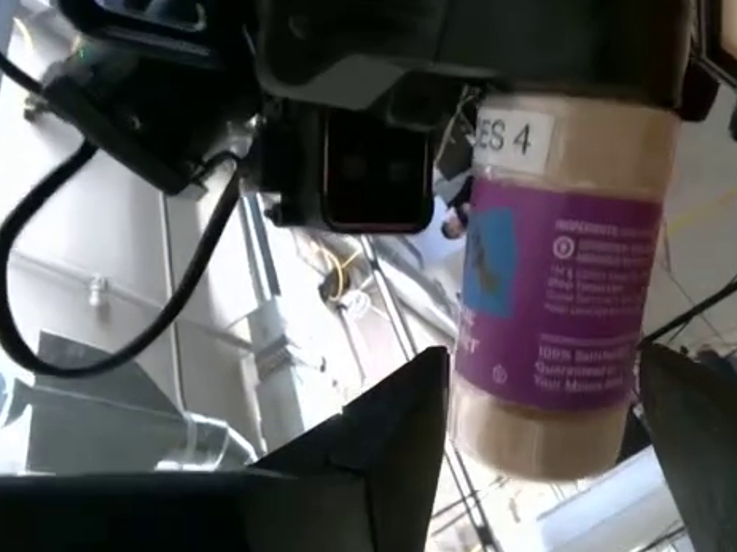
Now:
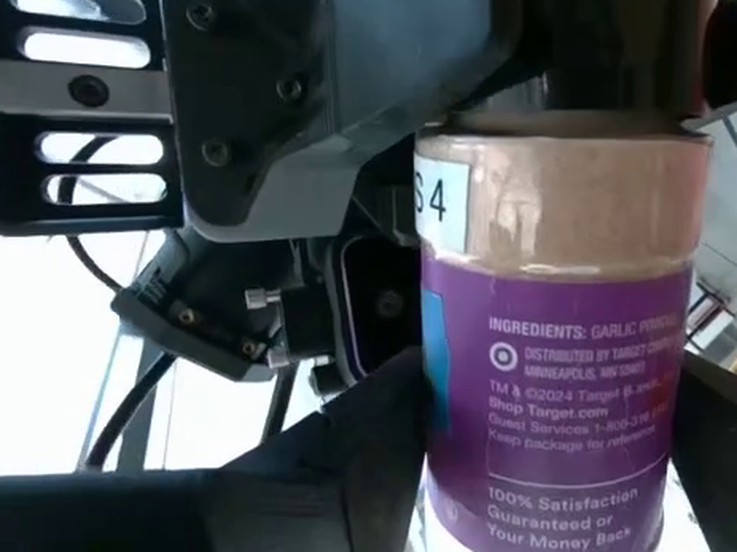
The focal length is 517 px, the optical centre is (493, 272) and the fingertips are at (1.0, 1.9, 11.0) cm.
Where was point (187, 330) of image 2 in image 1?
[129, 135]
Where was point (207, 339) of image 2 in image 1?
[148, 149]
